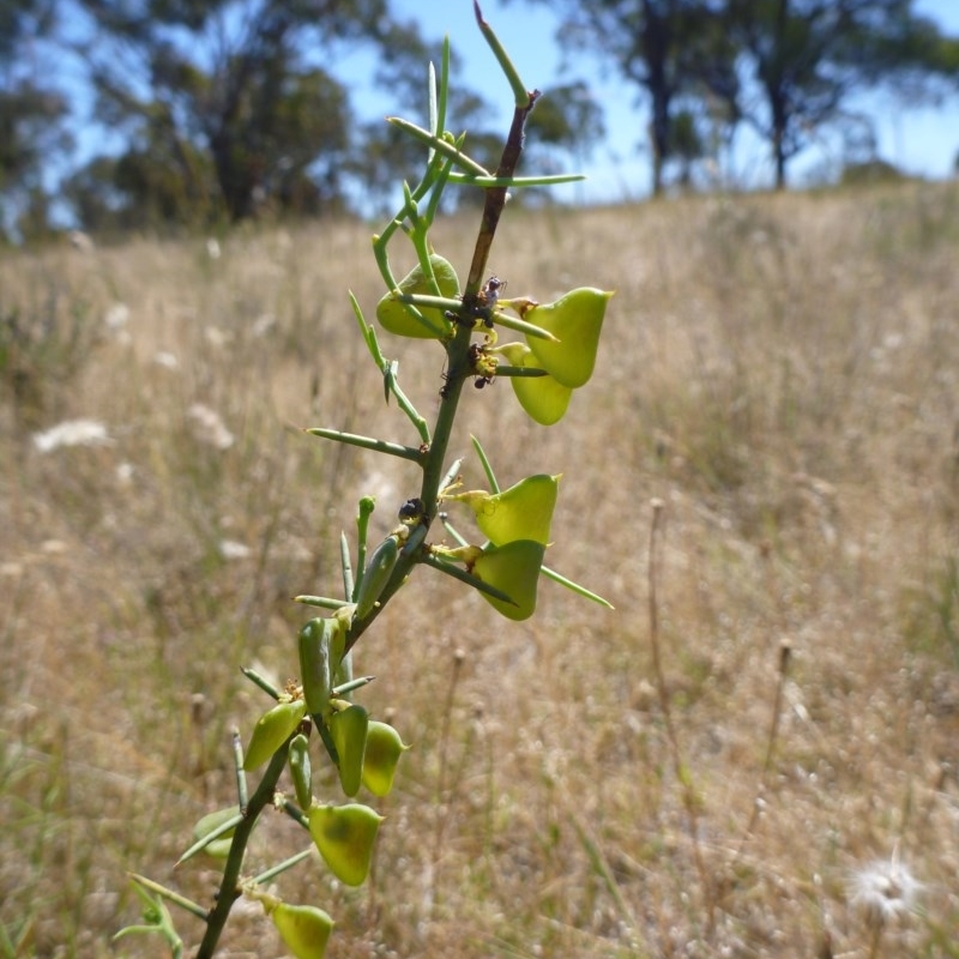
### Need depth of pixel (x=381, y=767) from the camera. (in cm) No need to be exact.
Roughly 16 cm from the viewpoint.

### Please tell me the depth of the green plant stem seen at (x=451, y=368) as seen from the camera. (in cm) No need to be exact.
Roughly 16 cm.

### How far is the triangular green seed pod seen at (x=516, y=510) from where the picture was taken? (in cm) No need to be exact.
Estimated at 16 cm.

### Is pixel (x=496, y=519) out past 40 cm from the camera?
No

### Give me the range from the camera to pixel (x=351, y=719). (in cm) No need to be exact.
It's 15 cm away.

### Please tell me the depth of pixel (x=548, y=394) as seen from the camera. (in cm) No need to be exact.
16 cm.

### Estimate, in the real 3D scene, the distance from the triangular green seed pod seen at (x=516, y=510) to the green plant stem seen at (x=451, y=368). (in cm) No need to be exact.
~2 cm

